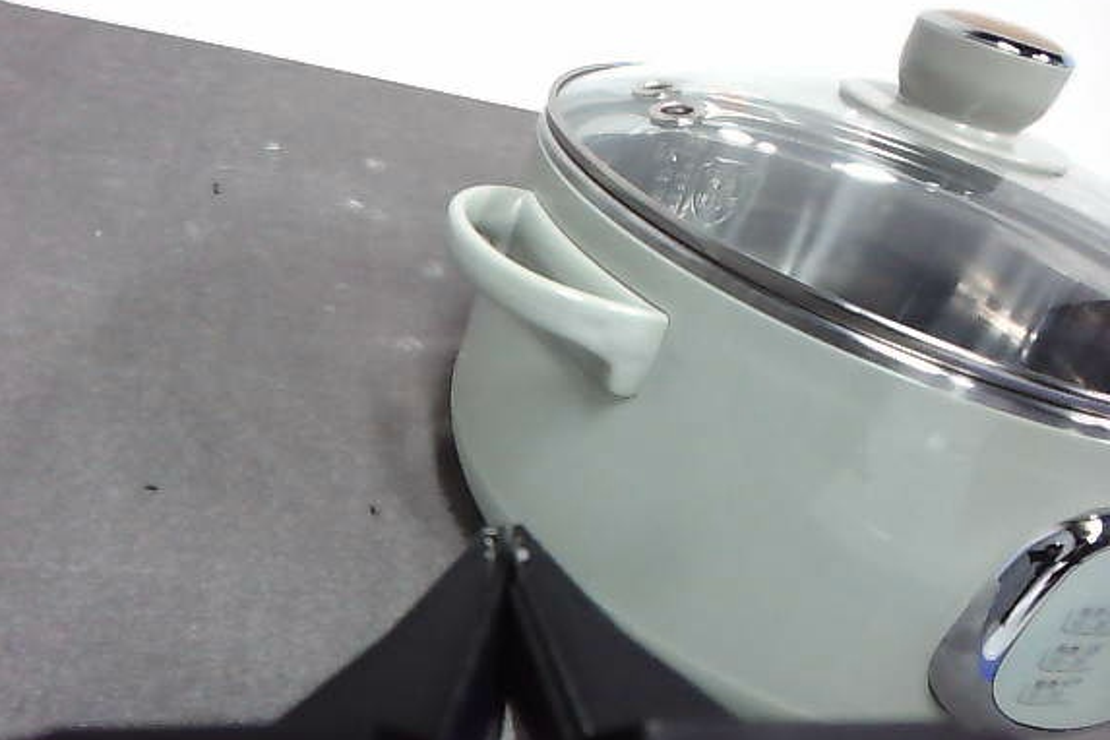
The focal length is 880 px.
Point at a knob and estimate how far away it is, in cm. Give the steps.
Position in the image: (986, 74)
Edge pixels: (904, 46), (1055, 96)
Size in the image = √((1055 - 904)² + (96 - 46)²) = 159 px
True size ≈ 4.4 cm
Distance = focal length × true size / size in the image = 880 × 4.4 / 159 = 24.4 cm
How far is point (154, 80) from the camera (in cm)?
60.1
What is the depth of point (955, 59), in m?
0.248
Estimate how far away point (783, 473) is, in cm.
20.4
